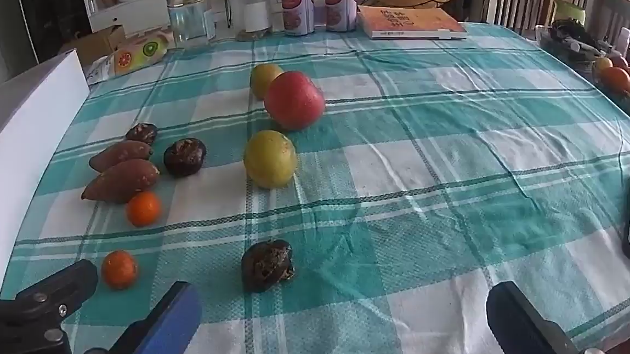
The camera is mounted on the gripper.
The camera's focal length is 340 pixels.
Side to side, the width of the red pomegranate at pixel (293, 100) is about 0.06 m.
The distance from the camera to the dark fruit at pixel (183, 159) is 0.31 m.
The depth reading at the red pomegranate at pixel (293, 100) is 0.34 m.
